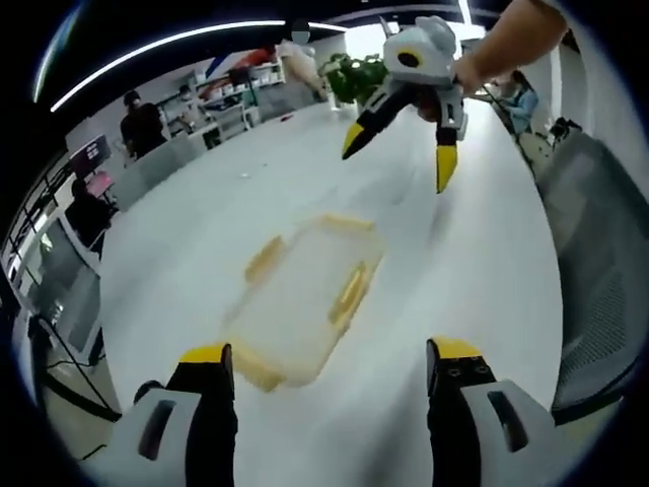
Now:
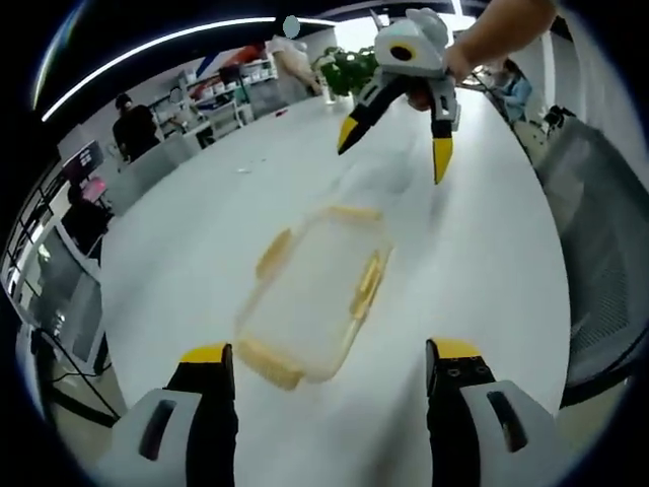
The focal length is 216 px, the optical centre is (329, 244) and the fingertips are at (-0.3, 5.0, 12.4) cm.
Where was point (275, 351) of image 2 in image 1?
[258, 355]
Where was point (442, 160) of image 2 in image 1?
[446, 170]
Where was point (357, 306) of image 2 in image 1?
[337, 316]
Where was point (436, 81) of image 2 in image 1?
[444, 90]
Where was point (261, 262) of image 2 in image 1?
[250, 266]
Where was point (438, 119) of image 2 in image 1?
[444, 126]
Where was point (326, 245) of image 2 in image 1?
[315, 253]
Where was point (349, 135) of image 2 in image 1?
[354, 141]
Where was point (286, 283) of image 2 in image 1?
[274, 288]
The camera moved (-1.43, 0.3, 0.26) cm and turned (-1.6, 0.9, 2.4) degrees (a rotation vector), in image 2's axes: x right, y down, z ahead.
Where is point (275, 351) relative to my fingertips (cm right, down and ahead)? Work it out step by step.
Same point in image 1: (258, 355)
Lens distortion: too large to triangulate
Estimated depth ≈ 16.4 cm
Right of the camera ≈ -4.7 cm
Down from the camera ≈ 9.2 cm
From the fingertips = (right, down, depth) − fingertips = (-4.7, 9.2, 16.4) − (-0.3, 5.0, 12.4) = (-4.4, 4.2, 4.0) cm
If I closed now, would that point be between the fingertips? no
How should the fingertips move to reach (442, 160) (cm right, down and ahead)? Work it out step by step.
Same point in image 1: (446, 170)
Lens distortion: too large to triangulate
Estimated depth ≈ 18.3 cm
Right of the camera ≈ 11.3 cm
Down from the camera ≈ -8.4 cm
From the fingertips = (right, down, depth) − fingertips = (11.3, -8.4, 18.3) − (-0.3, 5.0, 12.4) = (11.6, -13.4, 5.9) cm
If I closed now, would that point be between the fingertips? no
